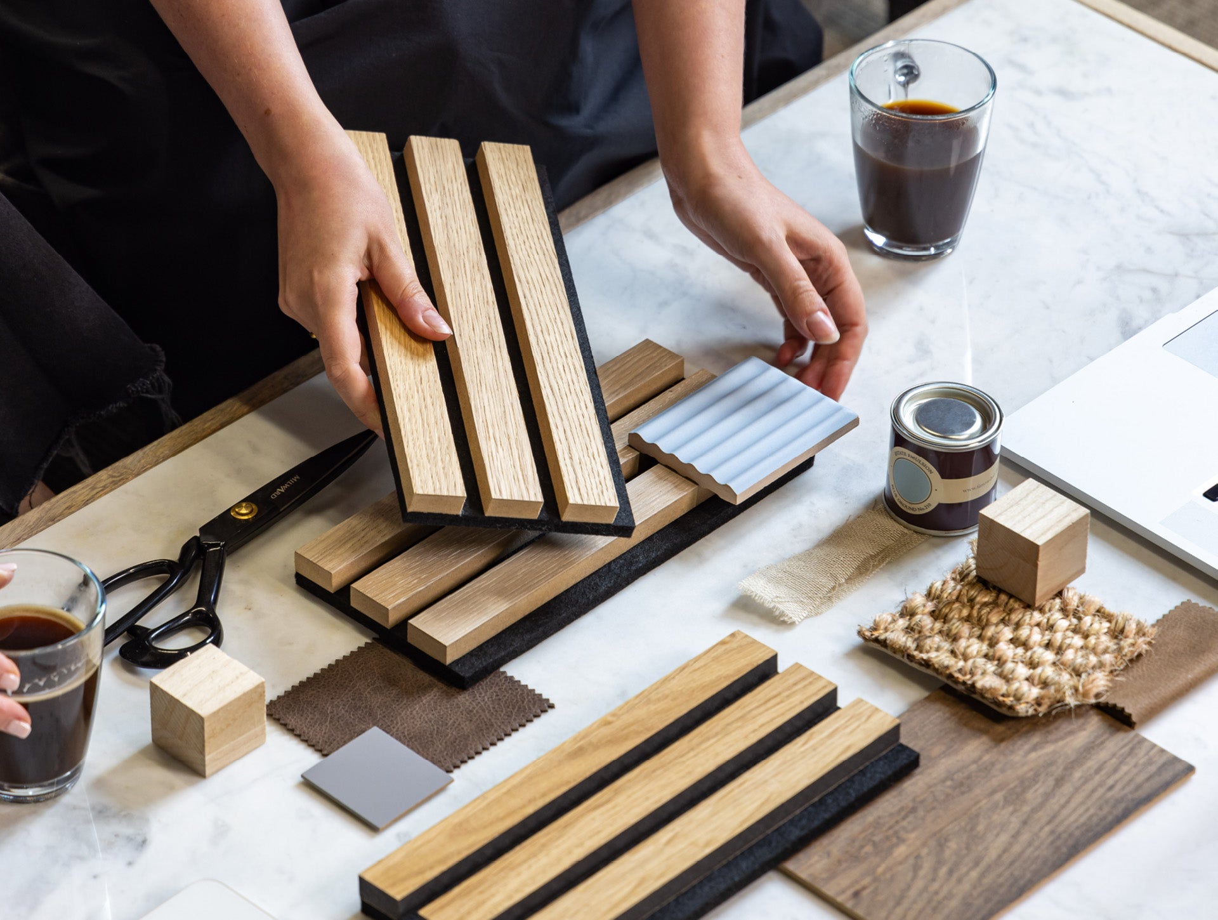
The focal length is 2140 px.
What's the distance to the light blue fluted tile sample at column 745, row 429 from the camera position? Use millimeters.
1106 millimeters or so.
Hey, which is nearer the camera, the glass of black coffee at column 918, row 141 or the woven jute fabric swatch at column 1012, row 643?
The woven jute fabric swatch, it seems.
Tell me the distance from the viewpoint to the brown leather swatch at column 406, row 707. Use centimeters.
About 99.6 centimeters from the camera.
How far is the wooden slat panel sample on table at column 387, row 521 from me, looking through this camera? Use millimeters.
Maybe 1059 millimeters.
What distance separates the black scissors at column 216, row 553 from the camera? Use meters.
I'd estimate 1.053 meters.
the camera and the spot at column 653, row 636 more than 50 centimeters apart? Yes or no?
Yes.
